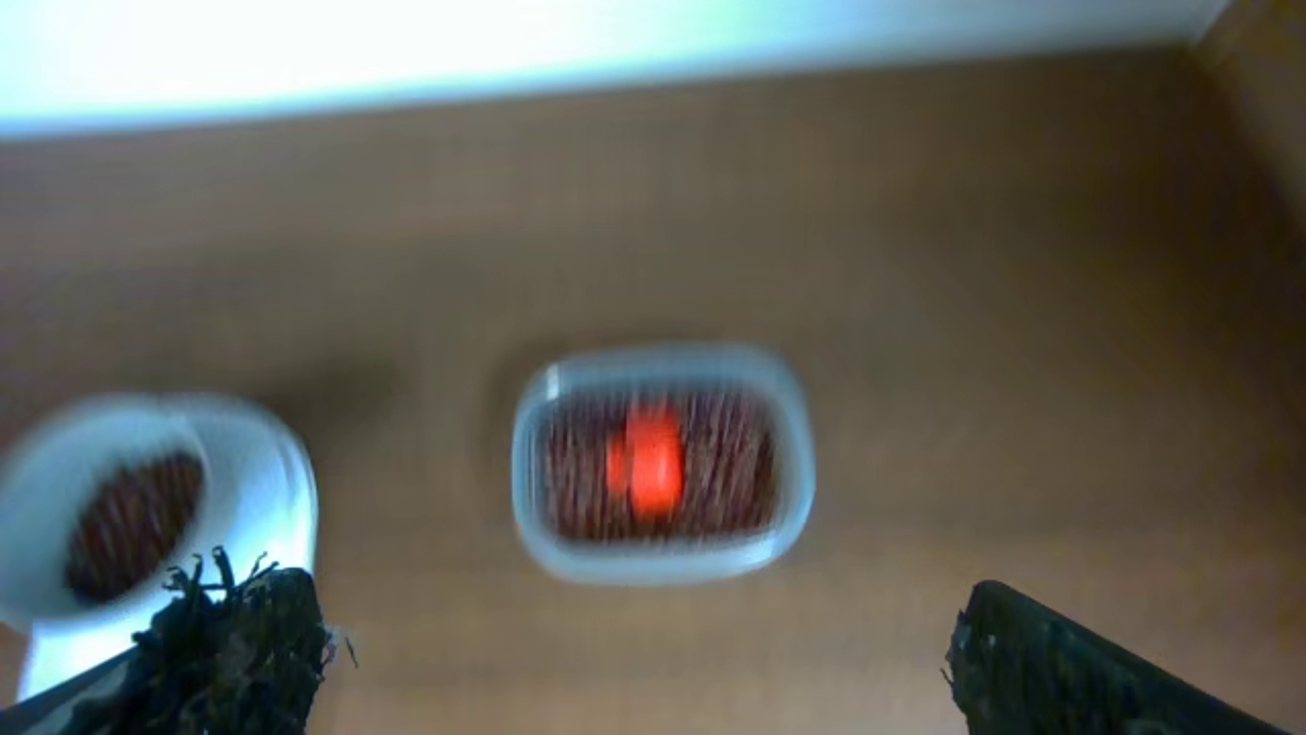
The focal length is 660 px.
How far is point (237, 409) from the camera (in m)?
0.469
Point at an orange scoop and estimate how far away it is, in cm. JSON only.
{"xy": [645, 458], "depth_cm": 37.5}
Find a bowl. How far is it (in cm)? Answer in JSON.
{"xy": [660, 368], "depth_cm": 39.3}
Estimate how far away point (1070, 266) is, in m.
0.499
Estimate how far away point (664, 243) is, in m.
0.519
